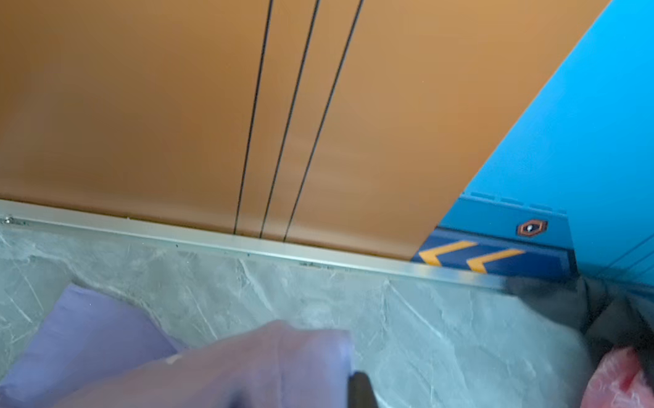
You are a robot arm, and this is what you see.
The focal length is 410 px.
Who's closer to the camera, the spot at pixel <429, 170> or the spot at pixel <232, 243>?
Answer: spot at pixel <429, 170>
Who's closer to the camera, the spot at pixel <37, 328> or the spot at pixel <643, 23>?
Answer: spot at pixel <643, 23>
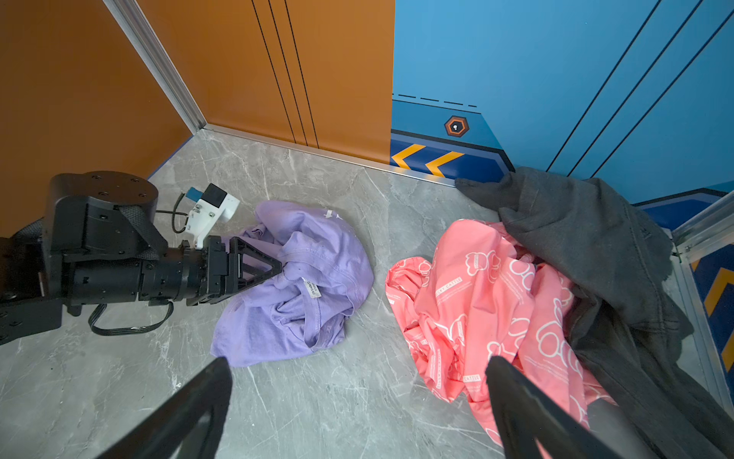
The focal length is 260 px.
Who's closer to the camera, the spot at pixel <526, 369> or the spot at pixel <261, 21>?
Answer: spot at pixel <526, 369>
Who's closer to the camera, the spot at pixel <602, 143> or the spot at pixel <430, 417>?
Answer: spot at pixel <430, 417>
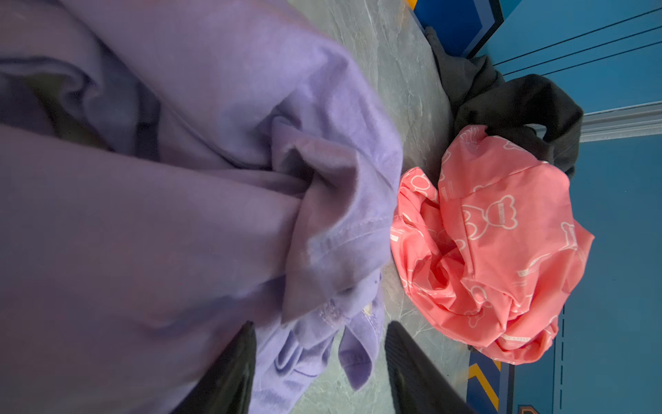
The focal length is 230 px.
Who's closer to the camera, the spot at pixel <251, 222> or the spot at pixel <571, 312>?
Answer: spot at pixel <251, 222>
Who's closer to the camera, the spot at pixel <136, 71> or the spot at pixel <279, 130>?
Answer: spot at pixel <136, 71>
